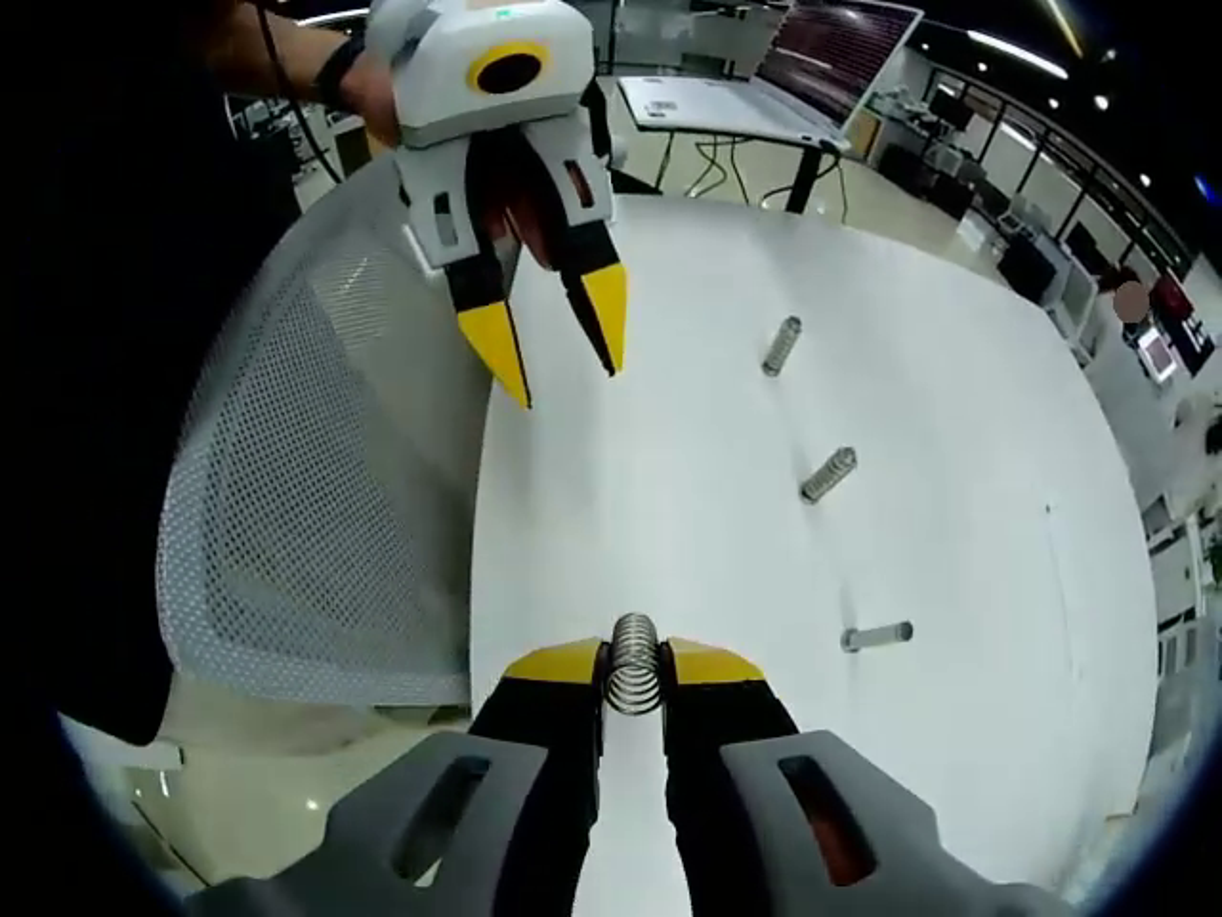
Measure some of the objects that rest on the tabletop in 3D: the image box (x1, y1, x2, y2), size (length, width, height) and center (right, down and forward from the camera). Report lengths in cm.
- metal bolt: [840, 621, 915, 653]; [1.7, 1.1, 5.8]; [15.2, 10.4, 18.4] cm

